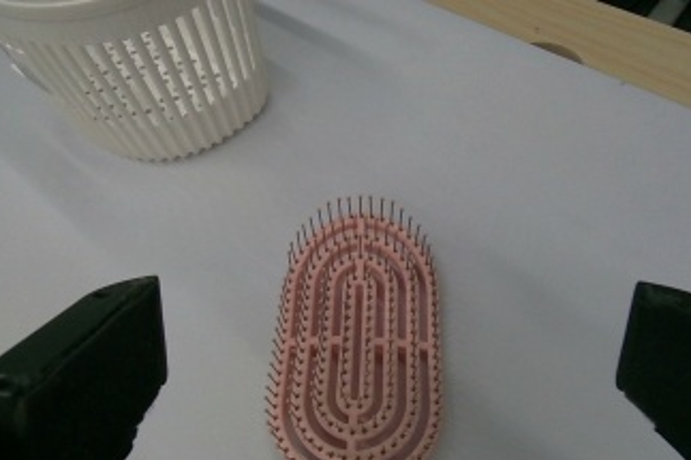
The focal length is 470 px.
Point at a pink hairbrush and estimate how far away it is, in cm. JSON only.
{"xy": [358, 347], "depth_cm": 20.2}
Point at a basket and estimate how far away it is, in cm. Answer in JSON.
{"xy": [131, 73], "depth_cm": 21.3}
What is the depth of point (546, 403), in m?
0.19
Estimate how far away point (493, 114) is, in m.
0.27
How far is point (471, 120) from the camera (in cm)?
26.7
